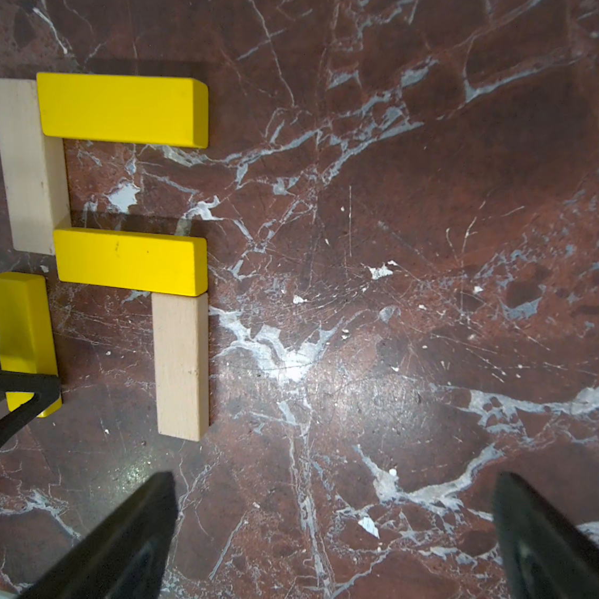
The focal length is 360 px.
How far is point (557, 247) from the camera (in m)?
0.179
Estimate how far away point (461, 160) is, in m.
0.178
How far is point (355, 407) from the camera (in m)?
0.219
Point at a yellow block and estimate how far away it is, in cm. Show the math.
Location: (119, 108)
Endpoints: (39, 107), (207, 113)
Apparent size = √((207 - 39)² + (113 - 107)²) = 168 px
True size ≈ 9.4 cm
Depth = focal length × true size / apparent size = 360 × 9.4 / 168 = 20.1 cm
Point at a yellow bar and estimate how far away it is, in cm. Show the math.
Location: (155, 263)
Endpoints: (128, 288), (133, 232)
Apparent size = √((133 - 128)² + (288 - 232)²) = 56 px
True size ≈ 3.1 cm
Depth = focal length × true size / apparent size = 360 × 3.1 / 56 = 19.9 cm
